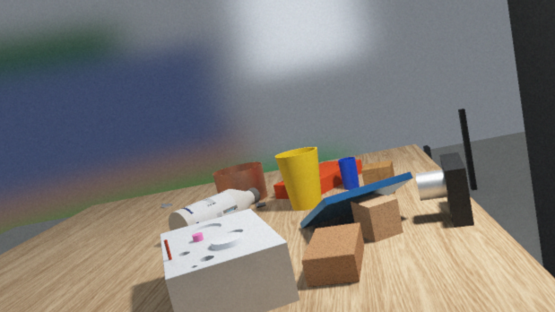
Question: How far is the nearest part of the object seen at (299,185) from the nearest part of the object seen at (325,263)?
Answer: around 21cm

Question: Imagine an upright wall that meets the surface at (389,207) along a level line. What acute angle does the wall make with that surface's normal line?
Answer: around 90°

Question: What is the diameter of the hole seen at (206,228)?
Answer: around 4cm

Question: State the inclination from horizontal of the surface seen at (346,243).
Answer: around 0°

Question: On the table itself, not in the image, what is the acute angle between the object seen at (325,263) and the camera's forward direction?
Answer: around 15°

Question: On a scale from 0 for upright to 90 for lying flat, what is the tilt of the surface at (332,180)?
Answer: around 1°

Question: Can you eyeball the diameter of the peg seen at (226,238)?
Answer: around 4cm

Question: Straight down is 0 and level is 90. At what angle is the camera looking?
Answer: around 82°

